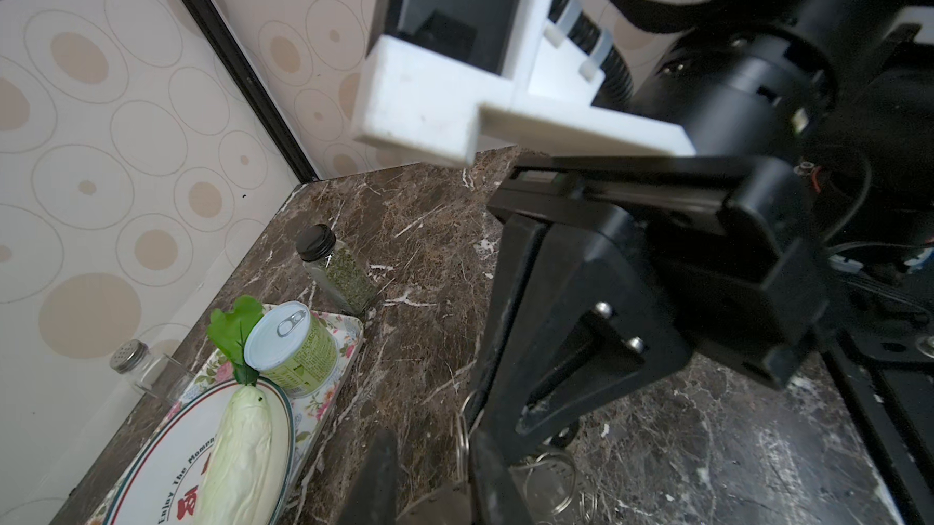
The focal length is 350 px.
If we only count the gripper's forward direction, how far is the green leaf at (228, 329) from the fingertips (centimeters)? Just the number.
21.6
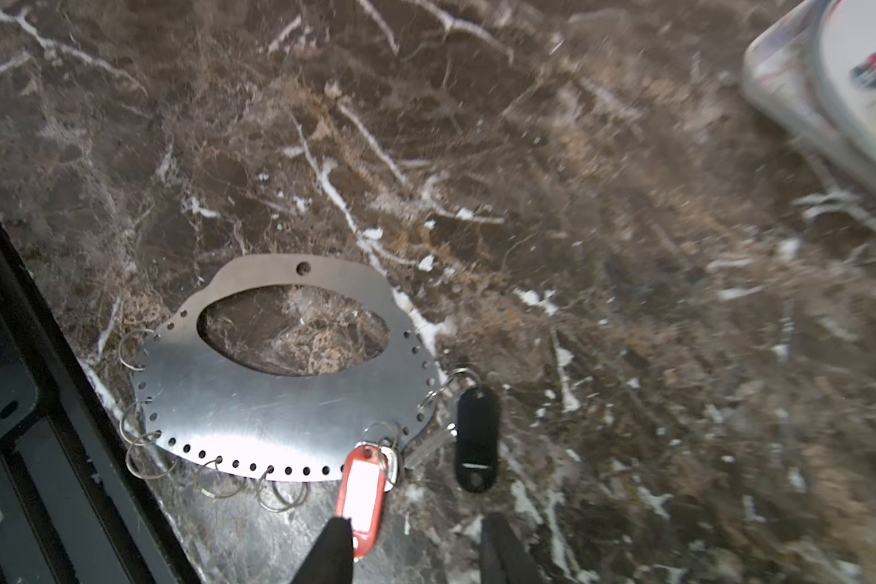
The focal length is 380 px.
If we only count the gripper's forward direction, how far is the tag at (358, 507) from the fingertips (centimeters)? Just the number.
6.5
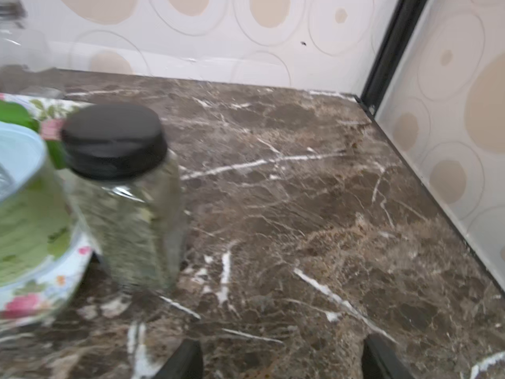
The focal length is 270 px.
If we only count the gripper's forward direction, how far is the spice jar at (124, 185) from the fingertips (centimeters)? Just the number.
4.5
